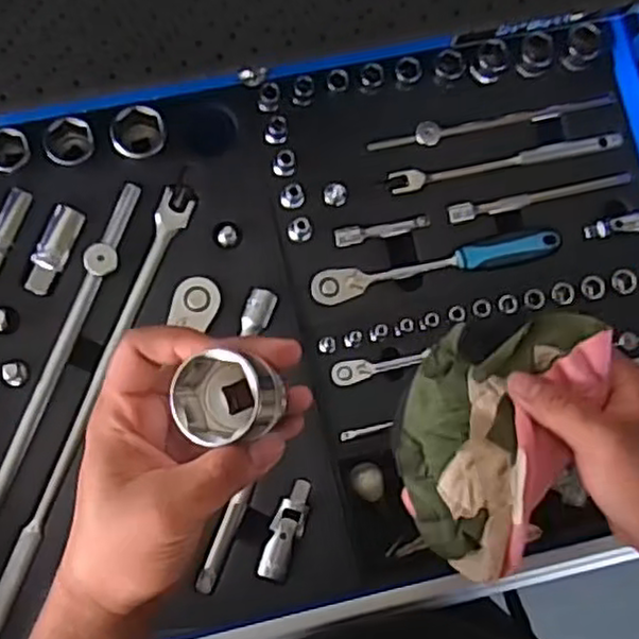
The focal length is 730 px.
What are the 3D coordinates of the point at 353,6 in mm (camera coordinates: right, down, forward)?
(20, -199, 504)

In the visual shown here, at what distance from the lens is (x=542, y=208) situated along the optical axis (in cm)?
58.5

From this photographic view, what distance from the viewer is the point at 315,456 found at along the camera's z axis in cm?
51.0

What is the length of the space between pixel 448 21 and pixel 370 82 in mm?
80

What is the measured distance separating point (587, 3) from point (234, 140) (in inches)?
10.08

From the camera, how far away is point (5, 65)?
46.2cm

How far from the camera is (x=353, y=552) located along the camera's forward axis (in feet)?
1.647

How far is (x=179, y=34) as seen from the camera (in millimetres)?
481

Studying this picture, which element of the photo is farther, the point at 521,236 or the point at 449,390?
the point at 521,236

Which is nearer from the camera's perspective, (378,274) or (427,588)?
(427,588)

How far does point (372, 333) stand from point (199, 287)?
5.10 inches

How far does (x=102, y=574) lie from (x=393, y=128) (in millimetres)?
399

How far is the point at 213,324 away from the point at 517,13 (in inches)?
11.48

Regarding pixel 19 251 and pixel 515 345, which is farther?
pixel 19 251

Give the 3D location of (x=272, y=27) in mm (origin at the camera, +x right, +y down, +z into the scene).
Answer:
(-32, -184, 493)

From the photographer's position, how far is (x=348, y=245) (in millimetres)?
554

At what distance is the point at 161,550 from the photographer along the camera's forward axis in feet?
1.000

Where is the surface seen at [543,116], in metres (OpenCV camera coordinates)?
(0.171, -0.153, 0.603)

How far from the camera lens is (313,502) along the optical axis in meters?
0.504

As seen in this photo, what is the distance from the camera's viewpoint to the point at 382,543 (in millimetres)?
532

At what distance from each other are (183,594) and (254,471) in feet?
0.661

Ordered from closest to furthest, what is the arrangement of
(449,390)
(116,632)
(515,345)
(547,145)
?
1. (116,632)
2. (515,345)
3. (449,390)
4. (547,145)

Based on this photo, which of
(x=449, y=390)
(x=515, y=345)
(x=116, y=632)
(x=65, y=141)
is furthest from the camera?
(x=65, y=141)
